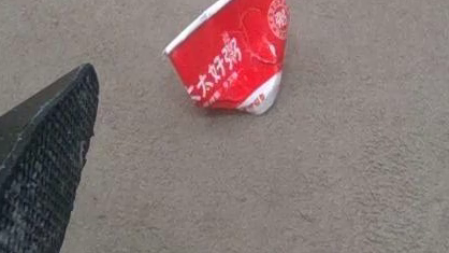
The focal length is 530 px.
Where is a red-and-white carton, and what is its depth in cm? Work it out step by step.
Position in the image: (232, 50)
Opposite edges: (189, 95), (290, 19)
Size in the image = sqrt((290 - 189)**2 + (95 - 19)**2) = 126 px
Actual size ~ 13.5 cm
Distance = focal length * actual size / size in the image = 530 * 13.5 / 126 = 56.8 cm
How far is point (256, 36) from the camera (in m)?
0.59
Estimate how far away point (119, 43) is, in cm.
64.4
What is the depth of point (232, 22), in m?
0.57
